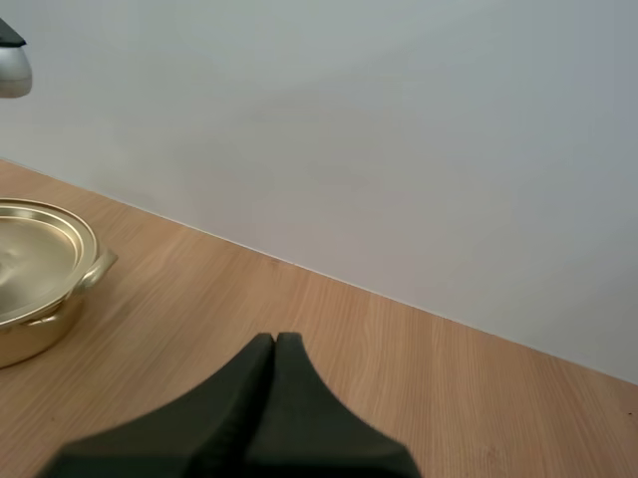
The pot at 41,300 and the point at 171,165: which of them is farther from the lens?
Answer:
The point at 171,165
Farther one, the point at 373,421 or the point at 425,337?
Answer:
The point at 425,337
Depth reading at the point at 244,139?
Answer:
17.0 in
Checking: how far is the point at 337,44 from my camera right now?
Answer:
14.1 in
